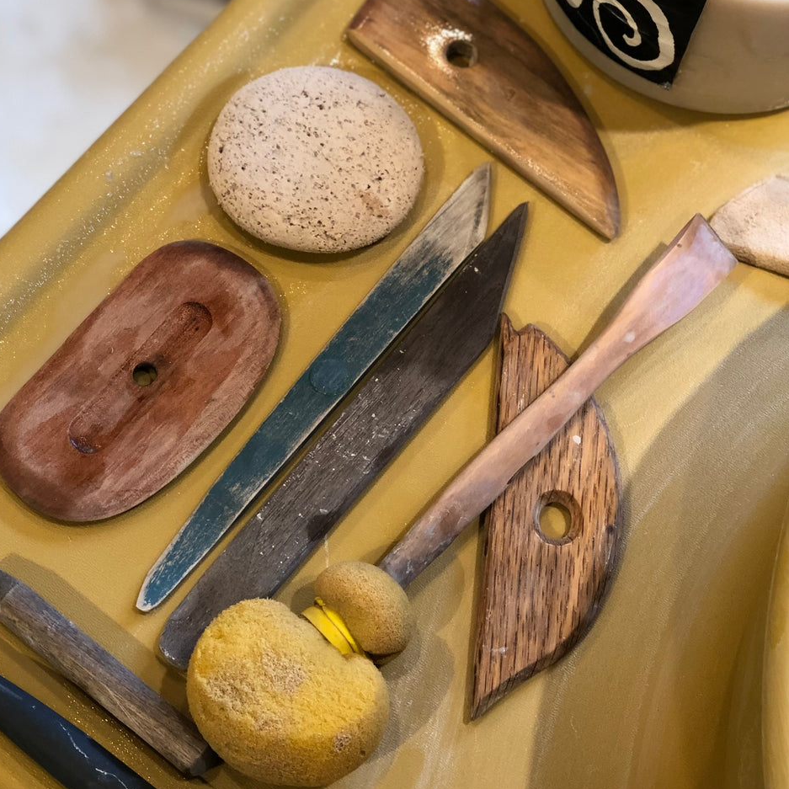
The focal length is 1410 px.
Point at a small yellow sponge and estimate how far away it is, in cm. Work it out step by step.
Location: (282, 696)
Edges: (197, 643), (370, 753)
Size in pixels = √((370 − 197)² + (753 − 643)²) = 205 px
Actual size ≈ 6.2 cm
Depth = focal length × actual size ÷ size in pixels = 1410 × 6.2 ÷ 205 = 42.6 cm
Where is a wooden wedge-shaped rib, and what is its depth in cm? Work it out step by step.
Location: (532, 553)
Edges: (481, 714), (562, 354)
Size in pixels = √((562 − 481)² + (714 − 354)²) = 369 px
Actual size ≈ 12.5 cm
Depth = focal length × actual size ÷ size in pixels = 1410 × 12.5 ÷ 369 = 47.8 cm
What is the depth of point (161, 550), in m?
0.48
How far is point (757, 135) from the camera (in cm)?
53.2
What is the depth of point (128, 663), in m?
0.47
